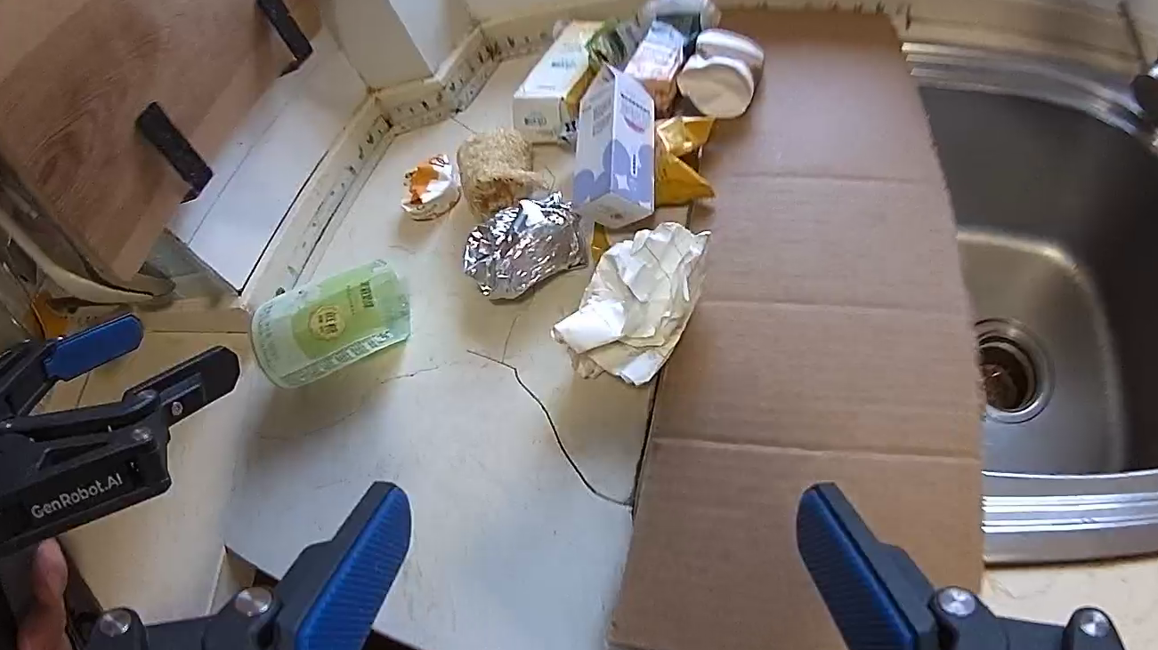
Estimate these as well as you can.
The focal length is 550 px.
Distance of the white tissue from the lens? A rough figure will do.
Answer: 0.27 metres
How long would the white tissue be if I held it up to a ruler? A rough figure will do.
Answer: 0.09 metres
